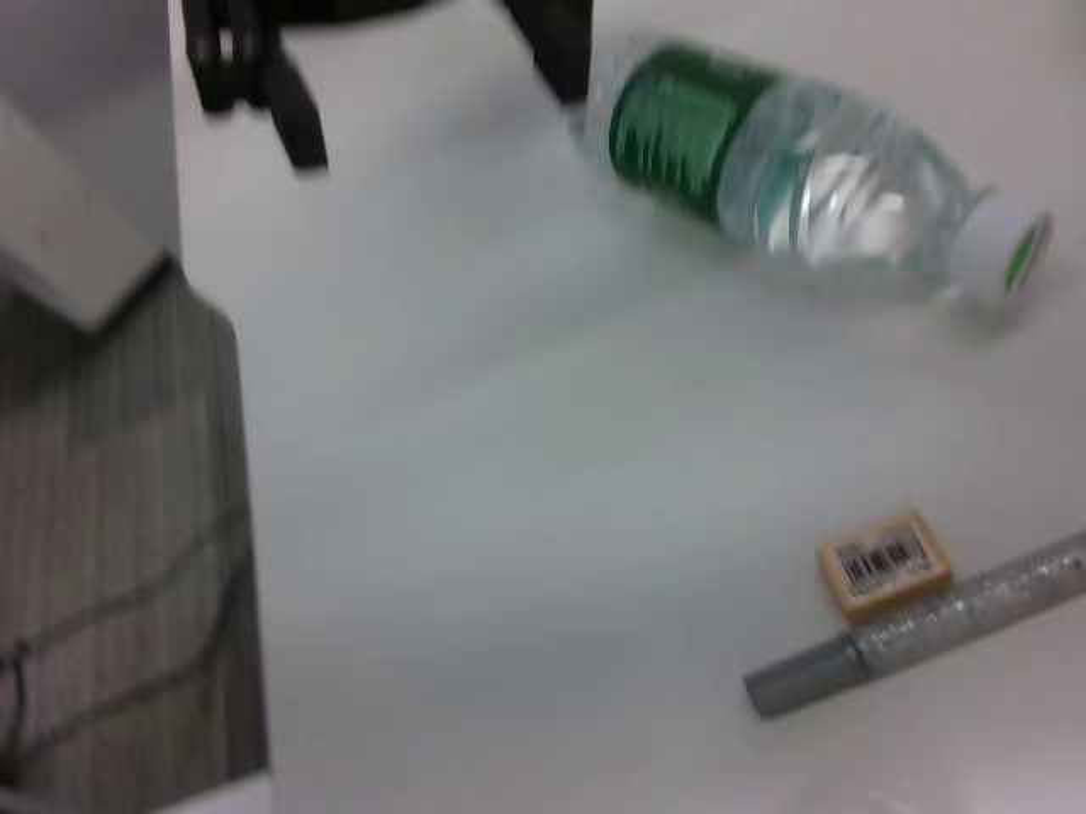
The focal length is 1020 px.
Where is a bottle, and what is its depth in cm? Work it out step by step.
Pixel: (808, 173)
Edge pixels: (769, 253), (847, 91)
Size in pixels = sqrt((847 - 769)^2 + (253 - 91)^2) = 180 px
Actual size ≈ 5.8 cm
Distance from the camera = focal length * actual size / size in pixels = 1020 * 5.8 / 180 = 32.9 cm
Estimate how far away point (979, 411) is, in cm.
32.4
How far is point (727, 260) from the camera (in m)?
0.390
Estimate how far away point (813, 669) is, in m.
0.287
